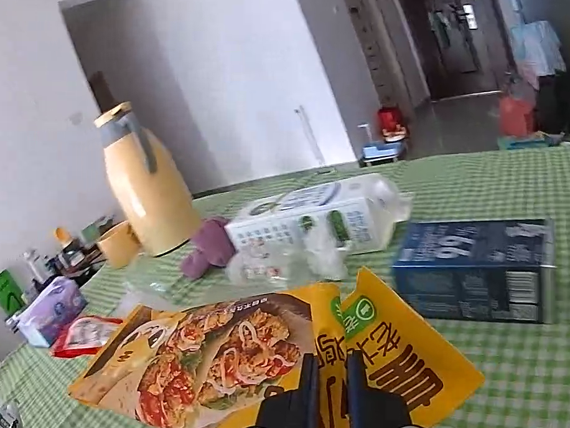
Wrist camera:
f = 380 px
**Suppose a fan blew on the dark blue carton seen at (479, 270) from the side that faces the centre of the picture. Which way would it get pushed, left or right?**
right

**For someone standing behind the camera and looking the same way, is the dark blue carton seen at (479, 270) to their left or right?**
right

